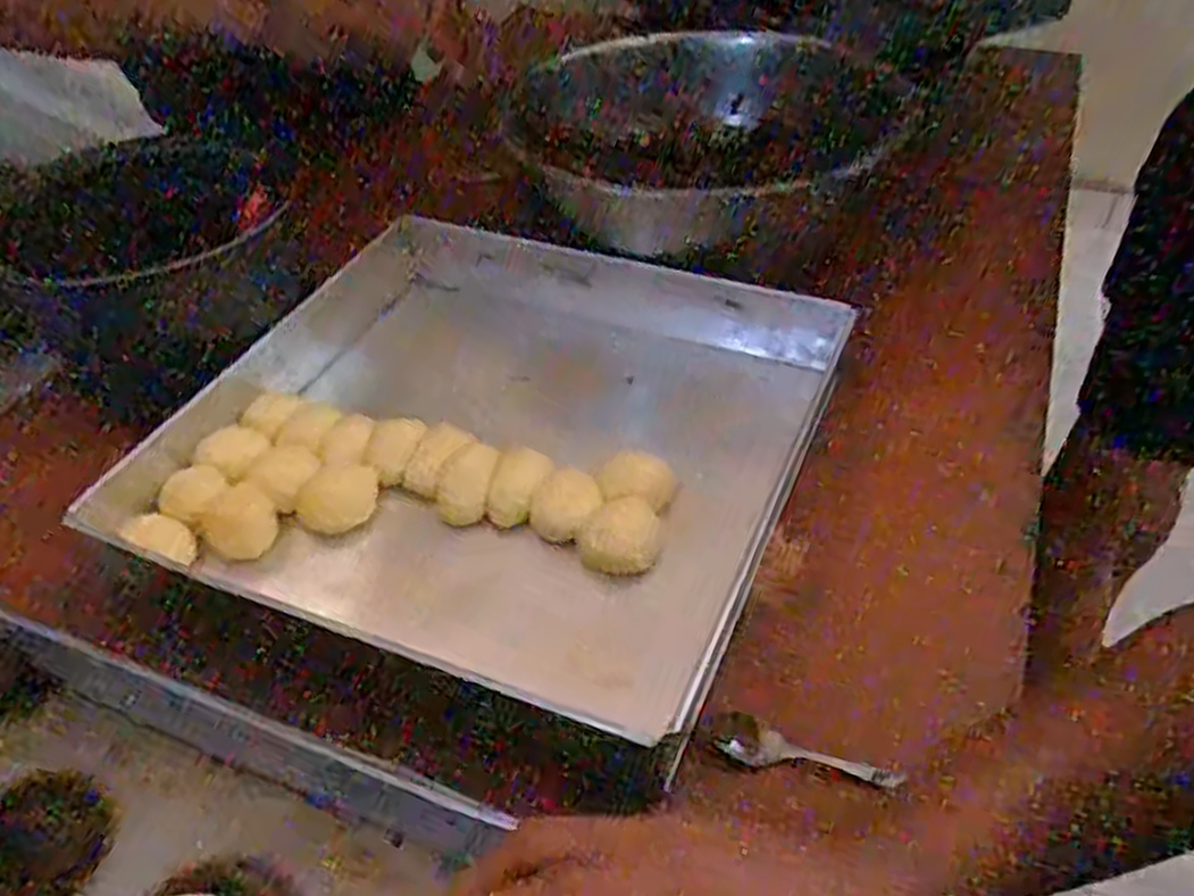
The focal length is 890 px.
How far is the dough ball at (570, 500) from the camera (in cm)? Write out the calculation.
Edges: (588, 473), (538, 535)
Physical size ≈ 5.5 cm
Size in the image = √((588 - 538)² + (535 - 473)²) = 80 px
Distance from the camera = focal length · physical size / size in the image = 890 · 5.5 / 80 = 61.2 cm
